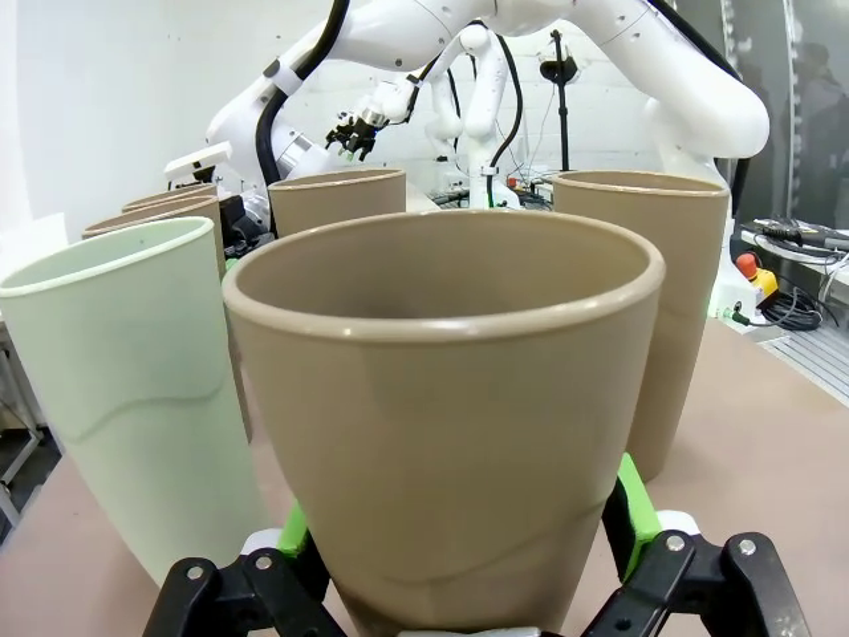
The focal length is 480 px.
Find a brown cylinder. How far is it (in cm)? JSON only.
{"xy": [332, 198], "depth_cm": 25.5}
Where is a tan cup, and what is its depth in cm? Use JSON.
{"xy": [446, 364], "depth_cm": 5.9}
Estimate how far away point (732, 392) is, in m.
0.311
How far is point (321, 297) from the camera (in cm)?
11.4
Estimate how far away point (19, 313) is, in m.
0.105
